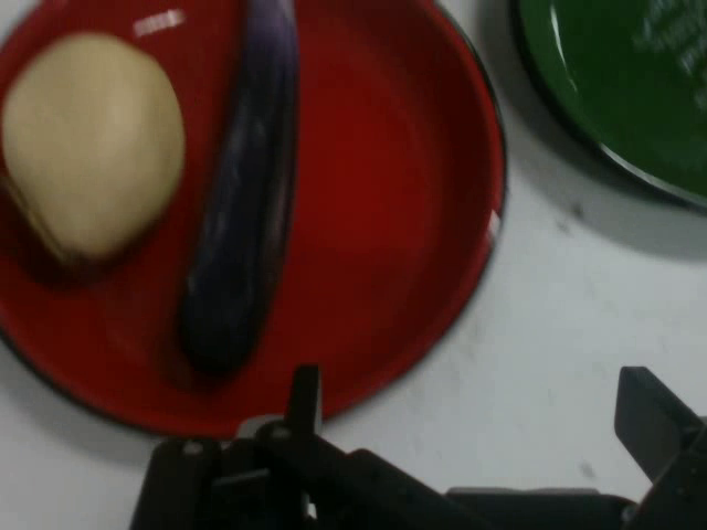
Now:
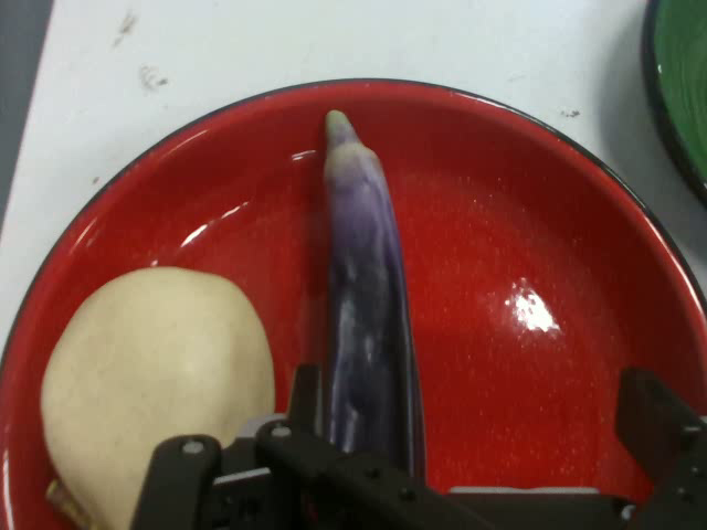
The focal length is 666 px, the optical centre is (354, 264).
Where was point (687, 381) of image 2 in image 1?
[479, 191]
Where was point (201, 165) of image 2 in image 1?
out of view
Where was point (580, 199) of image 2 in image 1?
[437, 50]
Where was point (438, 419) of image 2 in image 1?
[301, 201]
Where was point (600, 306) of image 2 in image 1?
[438, 138]
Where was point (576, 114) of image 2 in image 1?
out of view
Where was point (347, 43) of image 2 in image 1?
out of view
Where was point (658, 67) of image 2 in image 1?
out of view
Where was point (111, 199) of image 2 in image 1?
out of view
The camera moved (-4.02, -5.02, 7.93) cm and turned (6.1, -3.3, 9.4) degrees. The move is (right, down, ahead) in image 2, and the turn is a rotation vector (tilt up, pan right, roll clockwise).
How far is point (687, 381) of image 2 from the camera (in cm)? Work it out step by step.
In image 1: (479, 191)
Lens distortion: small
Without the rotation = (479, 191) rotated by (-6.1, 3.3, -9.4) degrees = (510, 239)
Disparity in x = 510 - 687 = -177 px
Pixels from centre = 510 - 354 = 156 px
Depth = (focal length · move right - pixels from centre · move ahead) / disparity = (666 · (-4.02) - 156 · 7.93) / (-177) = (-2677.32 - 1237.08) / (-177) = -3914.4 / (-177) = 22.1 cm
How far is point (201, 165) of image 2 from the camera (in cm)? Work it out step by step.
In image 1: out of view, so can't triangulate
Depth by eye ≈ 26.6 cm
